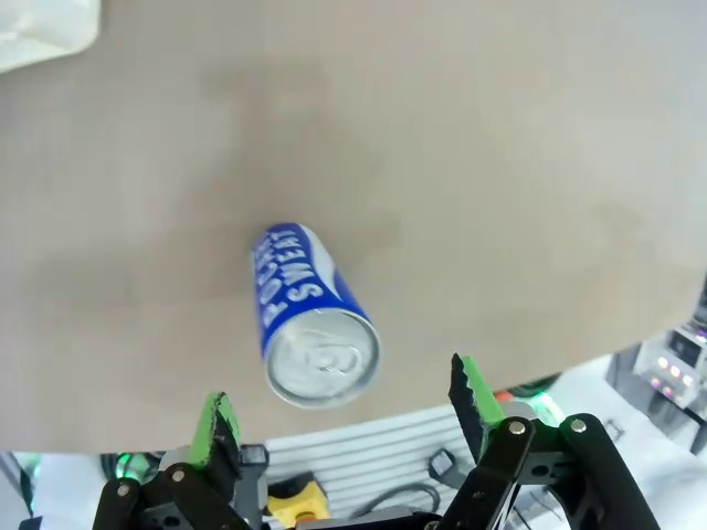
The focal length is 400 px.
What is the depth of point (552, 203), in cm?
33.5
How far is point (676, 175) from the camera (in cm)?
38.1
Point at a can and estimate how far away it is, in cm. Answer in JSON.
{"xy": [310, 320], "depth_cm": 16.0}
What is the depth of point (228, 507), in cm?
8.2
